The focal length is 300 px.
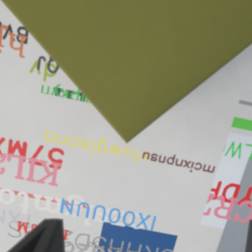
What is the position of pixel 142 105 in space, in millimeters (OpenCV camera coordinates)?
(6, -7, 104)

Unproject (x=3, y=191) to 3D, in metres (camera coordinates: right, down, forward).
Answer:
(-0.063, 0.033, 0.151)

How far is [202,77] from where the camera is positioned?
0.101 m

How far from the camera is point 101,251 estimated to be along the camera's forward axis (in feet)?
0.520

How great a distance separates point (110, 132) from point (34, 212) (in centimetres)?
5.9

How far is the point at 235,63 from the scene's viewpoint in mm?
133

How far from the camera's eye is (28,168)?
5.81 inches

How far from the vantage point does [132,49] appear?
0.099 m

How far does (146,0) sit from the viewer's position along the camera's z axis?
0.096 metres

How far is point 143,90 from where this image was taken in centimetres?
10.2

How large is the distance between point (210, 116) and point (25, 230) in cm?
11.2

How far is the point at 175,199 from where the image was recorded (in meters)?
0.150

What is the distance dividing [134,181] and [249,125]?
61 millimetres

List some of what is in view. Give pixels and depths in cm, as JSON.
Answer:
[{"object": "block", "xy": [146, 33], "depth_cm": 9.8}]

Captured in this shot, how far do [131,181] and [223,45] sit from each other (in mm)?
79
